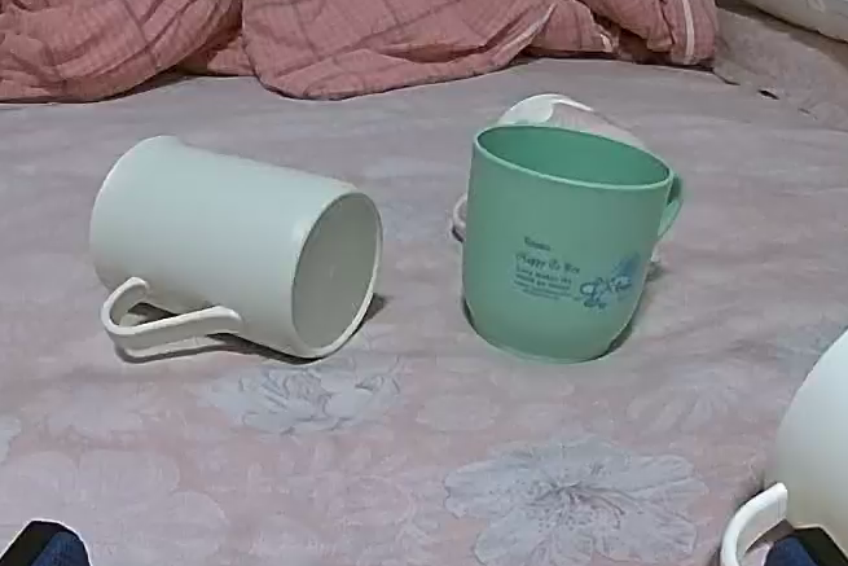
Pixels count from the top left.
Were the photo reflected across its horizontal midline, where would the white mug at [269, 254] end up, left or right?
left

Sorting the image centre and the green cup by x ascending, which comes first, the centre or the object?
the centre

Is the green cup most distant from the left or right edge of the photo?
left

